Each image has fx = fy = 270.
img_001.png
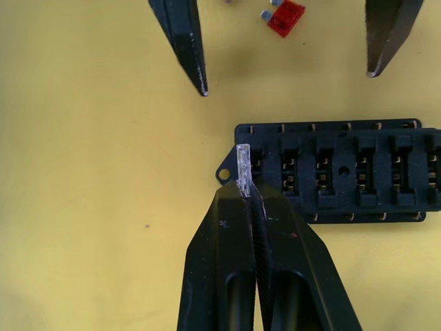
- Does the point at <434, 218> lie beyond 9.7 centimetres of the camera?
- yep
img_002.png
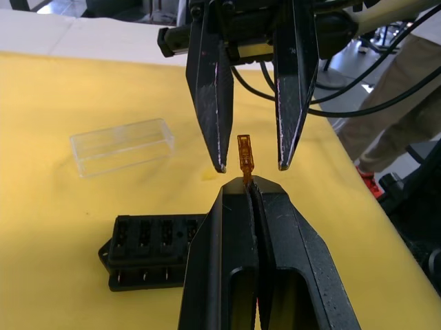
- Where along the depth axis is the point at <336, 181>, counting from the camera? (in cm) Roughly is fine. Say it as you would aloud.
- thirty centimetres
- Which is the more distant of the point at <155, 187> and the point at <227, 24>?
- the point at <155, 187>
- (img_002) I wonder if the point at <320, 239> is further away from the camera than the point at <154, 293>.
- nope
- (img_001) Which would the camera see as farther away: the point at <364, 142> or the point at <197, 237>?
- the point at <364, 142>
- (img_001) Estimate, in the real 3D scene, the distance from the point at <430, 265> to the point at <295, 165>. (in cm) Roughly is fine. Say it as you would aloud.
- eight centimetres
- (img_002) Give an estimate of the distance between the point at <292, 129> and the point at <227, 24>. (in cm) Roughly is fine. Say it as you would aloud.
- seven centimetres
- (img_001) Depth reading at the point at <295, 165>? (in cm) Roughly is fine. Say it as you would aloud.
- twelve centimetres
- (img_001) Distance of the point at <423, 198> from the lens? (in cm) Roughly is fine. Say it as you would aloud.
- eleven centimetres
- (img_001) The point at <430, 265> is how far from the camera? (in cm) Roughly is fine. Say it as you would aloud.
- thirteen centimetres
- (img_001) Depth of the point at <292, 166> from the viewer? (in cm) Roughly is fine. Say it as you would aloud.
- twelve centimetres
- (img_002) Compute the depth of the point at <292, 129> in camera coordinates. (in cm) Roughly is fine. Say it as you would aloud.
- nine centimetres
